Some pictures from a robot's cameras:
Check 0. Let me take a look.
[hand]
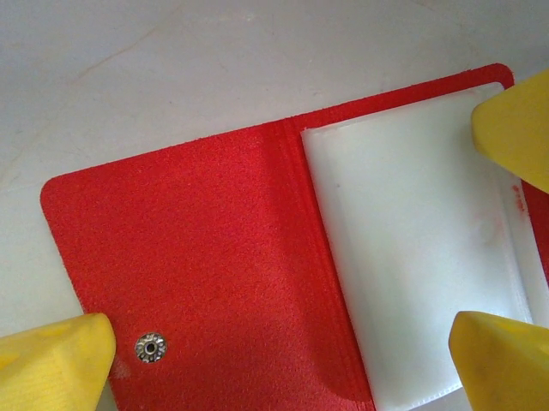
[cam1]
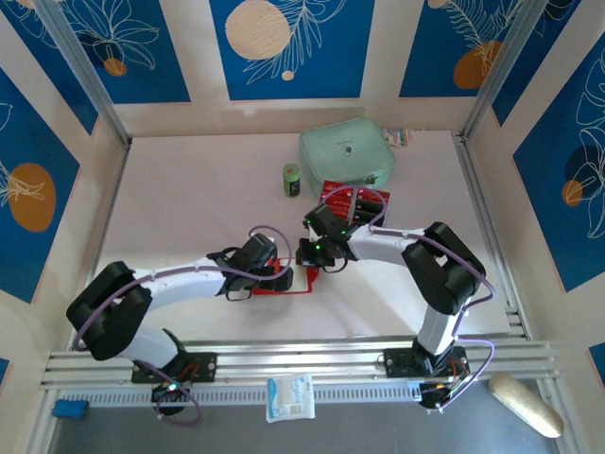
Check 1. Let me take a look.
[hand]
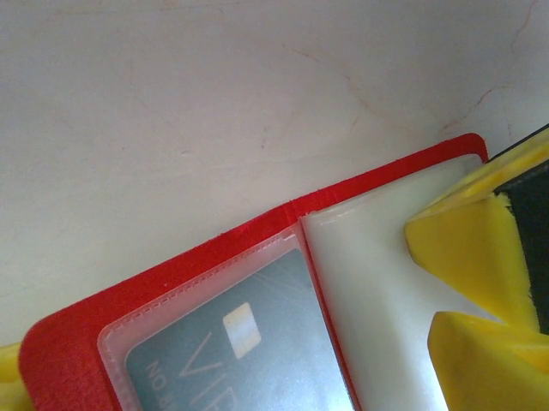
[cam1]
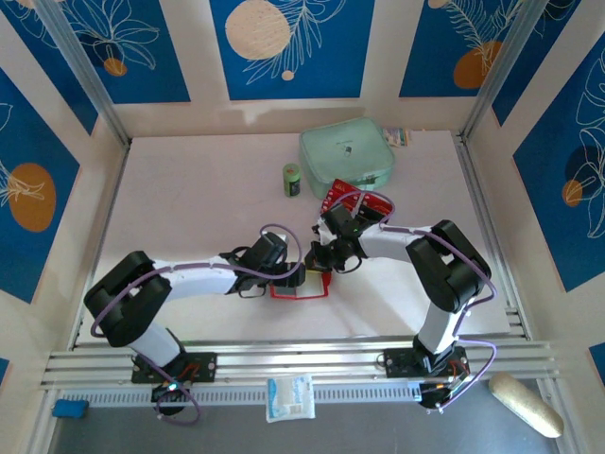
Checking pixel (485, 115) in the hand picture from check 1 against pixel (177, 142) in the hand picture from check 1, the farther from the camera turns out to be pixel (485, 115) in the hand picture from check 1.
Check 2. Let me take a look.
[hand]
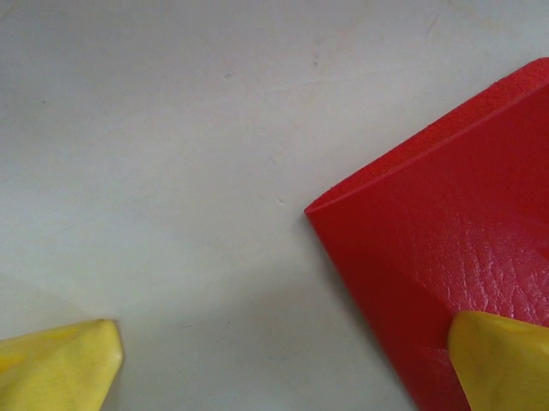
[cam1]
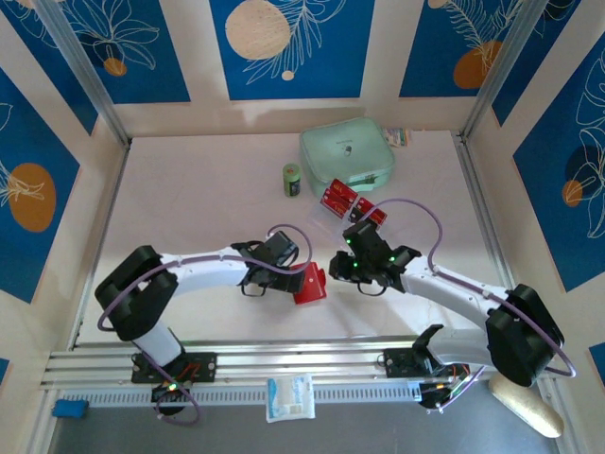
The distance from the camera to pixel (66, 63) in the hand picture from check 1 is 87 millimetres.
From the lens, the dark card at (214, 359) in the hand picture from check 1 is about 75 millimetres away.
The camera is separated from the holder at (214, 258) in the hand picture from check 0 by 104 millimetres.
